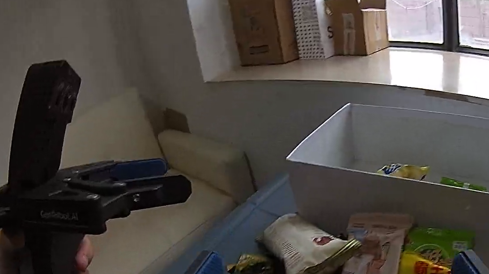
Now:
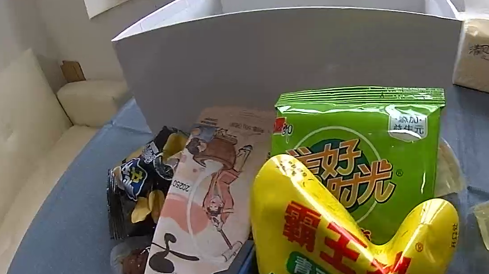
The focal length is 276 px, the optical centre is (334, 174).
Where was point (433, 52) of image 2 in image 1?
out of view
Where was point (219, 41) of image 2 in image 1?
[382, 190]
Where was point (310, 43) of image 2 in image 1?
[440, 204]
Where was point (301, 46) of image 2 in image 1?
[434, 205]
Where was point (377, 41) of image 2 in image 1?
[478, 208]
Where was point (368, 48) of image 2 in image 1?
[472, 211]
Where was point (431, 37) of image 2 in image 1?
out of view
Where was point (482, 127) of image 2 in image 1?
out of view
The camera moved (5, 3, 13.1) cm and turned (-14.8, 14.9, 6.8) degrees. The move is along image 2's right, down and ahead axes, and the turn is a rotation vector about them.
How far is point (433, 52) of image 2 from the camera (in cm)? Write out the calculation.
Same point in image 1: out of view, so can't triangulate
Depth ≈ 14.7 cm
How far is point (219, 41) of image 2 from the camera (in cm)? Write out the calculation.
Same point in image 1: (382, 190)
Lens distortion: too large to triangulate
Depth ≈ 16.0 cm
